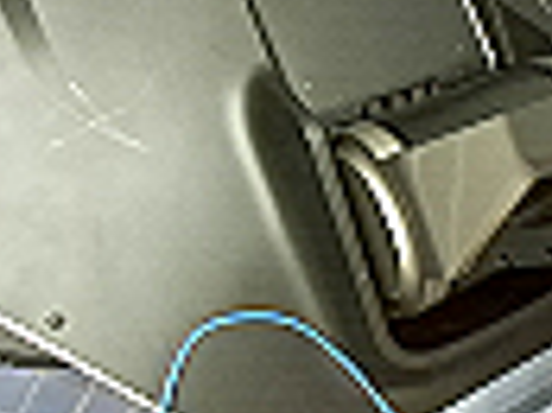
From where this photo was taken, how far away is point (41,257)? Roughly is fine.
I'd say 35 cm.
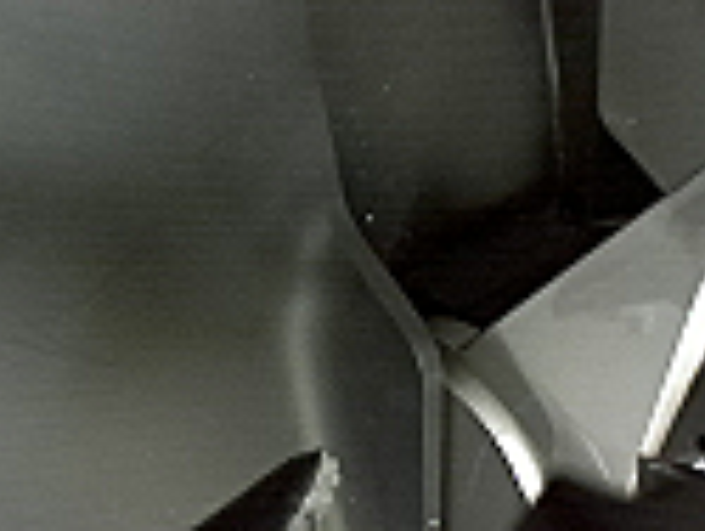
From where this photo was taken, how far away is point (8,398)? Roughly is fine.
I'd say 15 cm.
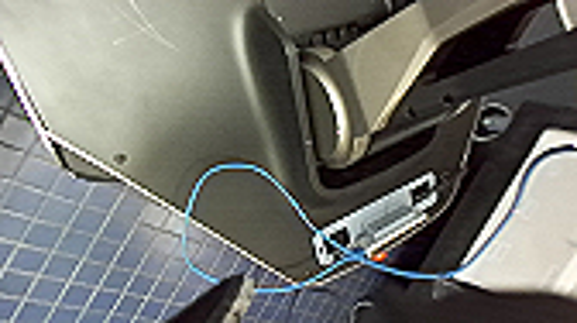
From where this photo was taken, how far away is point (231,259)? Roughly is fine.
I'd say 77 cm.
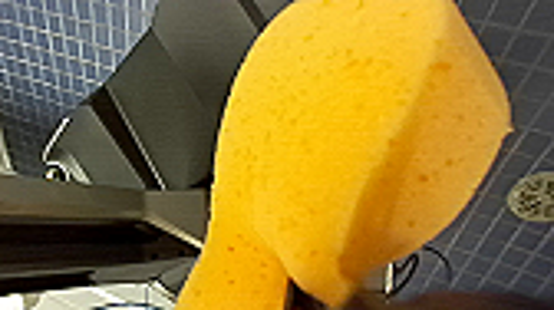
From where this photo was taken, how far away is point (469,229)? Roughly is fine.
I'd say 67 cm.
